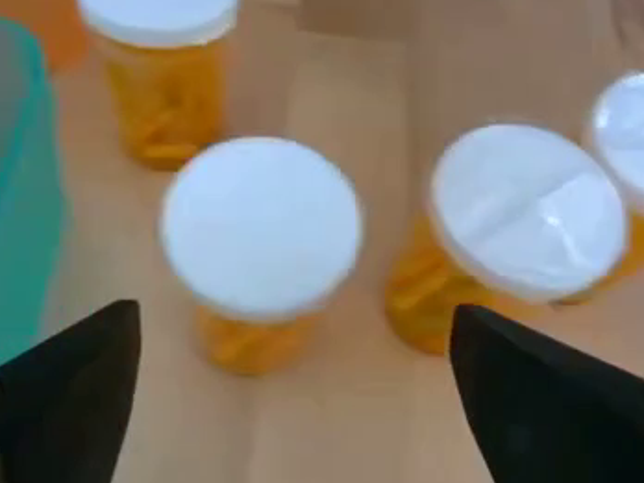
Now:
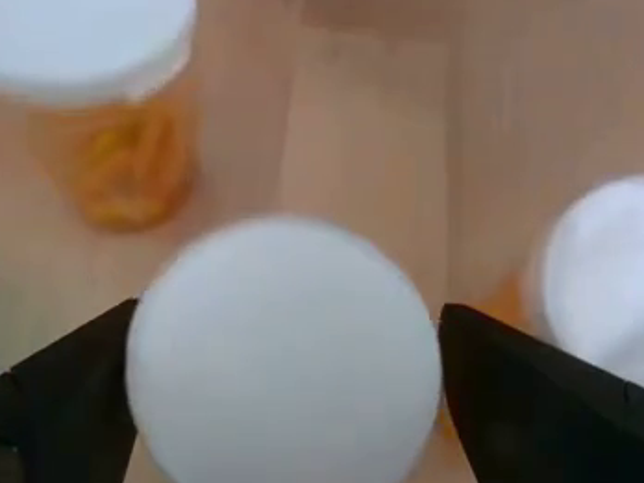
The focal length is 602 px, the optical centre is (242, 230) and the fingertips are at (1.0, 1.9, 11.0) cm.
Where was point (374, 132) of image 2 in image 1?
[352, 106]
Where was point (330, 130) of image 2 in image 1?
[319, 104]
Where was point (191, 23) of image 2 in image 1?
[236, 1]
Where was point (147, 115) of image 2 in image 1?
[204, 60]
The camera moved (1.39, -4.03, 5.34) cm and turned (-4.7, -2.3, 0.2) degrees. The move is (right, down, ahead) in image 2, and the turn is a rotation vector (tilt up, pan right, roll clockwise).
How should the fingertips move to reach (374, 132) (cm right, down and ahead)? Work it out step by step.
Match in image 1: (352, 106)
Lens distortion: small
Without the rotation = (352, 106) rotated by (4.7, 2.3, -0.2) degrees = (379, 52)
Parallax in y = 52 - 132 = -80 px
Pixels from centre = 52 - 230 = -178 px
Depth = (focal length · move down - pixels from centre · move ahead) / parallax = (602 · (-4.03) - (-178) · 5.34) / (-80) = (-2426.06 - (-950.52)) / (-80) = -1475.54 / (-80) = 18.4 cm
Right of the camera = (x - centre x) · depth / focal length = (374 - 242) · 18.4 / 602 = 4.0 cm
Down from the camera = (y - centre y) · depth / focal length = (132 - 230) · 18.4 / 602 = -3.0 cm
Offset = (right, down, depth) - fingertips = (4.0, -3.0, 18.4) - (1.0, 1.9, 11.0) = (3.0, -4.9, 7.4) cm
If I closed now, would that point be between the fingertips? no
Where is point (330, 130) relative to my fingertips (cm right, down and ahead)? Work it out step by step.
Match in image 1: (319, 104)
Lens distortion: small
Without the rotation = (319, 104) rotated by (4.7, 2.3, -0.2) degrees = (345, 50)
Parallax in y = 50 - 130 = -80 px
Pixels from centre = 50 - 230 = -180 px
Depth = (focal length · move down - pixels from centre · move ahead) / parallax = (602 · (-4.03) - (-180) · 5.34) / (-80) = (-2426.06 - (-961.2)) / (-80) = -1464.86 / (-80) = 18.3 cm
Right of the camera = (x - centre x) · depth / focal length = (330 - 242) · 18.3 / 602 = 2.7 cm
Down from the camera = (y - centre y) · depth / focal length = (130 - 230) · 18.3 / 602 = -3.0 cm
Offset = (right, down, depth) - fingertips = (2.7, -3.0, 18.3) - (1.0, 1.9, 11.0) = (1.7, -4.9, 7.3) cm
If I closed now, would that point be between the fingertips? no
